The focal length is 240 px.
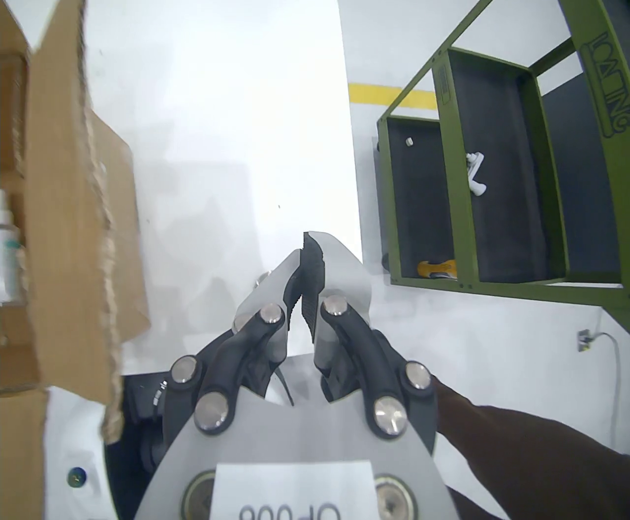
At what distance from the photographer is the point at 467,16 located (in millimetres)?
506

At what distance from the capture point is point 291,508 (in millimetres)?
45

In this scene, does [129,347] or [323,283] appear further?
[129,347]

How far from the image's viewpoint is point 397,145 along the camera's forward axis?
975mm

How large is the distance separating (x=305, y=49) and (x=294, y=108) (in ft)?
0.36

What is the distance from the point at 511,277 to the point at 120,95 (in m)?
0.98

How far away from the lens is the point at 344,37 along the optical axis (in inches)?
44.60

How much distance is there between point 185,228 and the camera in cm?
31.3

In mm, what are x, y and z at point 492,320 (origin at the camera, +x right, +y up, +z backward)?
(984, -343, -1147)

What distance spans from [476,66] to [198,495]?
1.05 m

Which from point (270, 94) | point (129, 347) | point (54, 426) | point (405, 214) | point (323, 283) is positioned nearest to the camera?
point (323, 283)

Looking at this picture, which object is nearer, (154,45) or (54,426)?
(154,45)

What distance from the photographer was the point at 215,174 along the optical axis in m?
0.32

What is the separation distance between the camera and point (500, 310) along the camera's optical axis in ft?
3.81

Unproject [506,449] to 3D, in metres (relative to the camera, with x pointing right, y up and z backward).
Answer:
(0.388, -0.369, -0.394)

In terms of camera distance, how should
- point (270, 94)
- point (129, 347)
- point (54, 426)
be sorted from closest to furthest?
point (129, 347) < point (270, 94) < point (54, 426)

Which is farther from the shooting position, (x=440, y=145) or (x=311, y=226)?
(x=440, y=145)

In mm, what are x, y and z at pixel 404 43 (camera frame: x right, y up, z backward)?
(571, 1161, -1203)

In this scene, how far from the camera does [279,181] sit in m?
0.34

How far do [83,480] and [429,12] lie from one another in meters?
2.46

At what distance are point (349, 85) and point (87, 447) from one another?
158.0cm

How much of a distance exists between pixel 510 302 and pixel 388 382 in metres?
1.58

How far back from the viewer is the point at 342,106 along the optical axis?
1.216 ft
